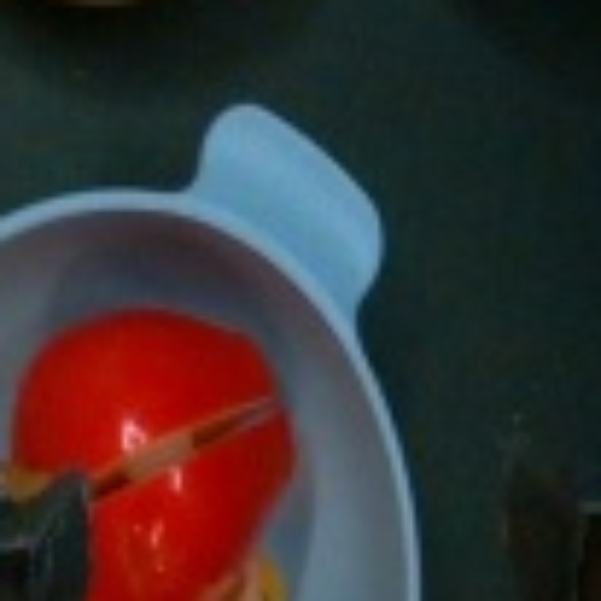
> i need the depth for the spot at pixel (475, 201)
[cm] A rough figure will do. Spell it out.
twenty-five centimetres
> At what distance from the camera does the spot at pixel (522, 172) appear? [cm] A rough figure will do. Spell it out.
twenty-five centimetres
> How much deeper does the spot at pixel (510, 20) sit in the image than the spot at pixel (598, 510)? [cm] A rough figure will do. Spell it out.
fourteen centimetres
